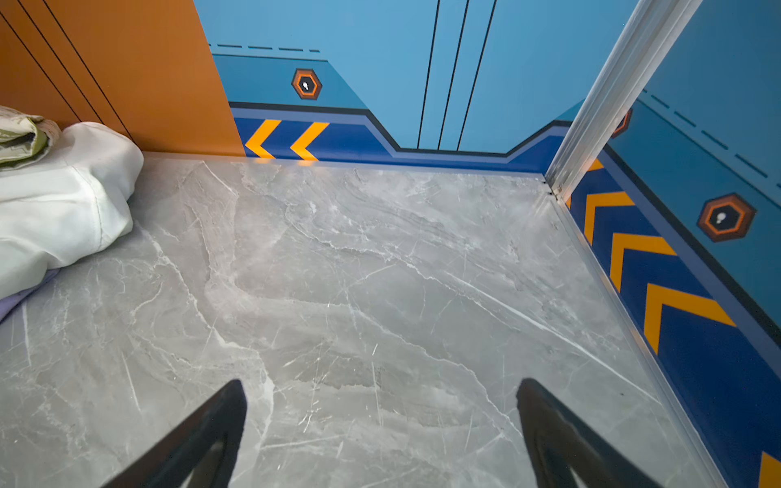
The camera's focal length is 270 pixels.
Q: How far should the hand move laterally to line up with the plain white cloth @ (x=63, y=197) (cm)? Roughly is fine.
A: 34 cm left, roughly.
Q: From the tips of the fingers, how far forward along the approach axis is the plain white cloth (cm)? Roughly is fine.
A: It's 23 cm.
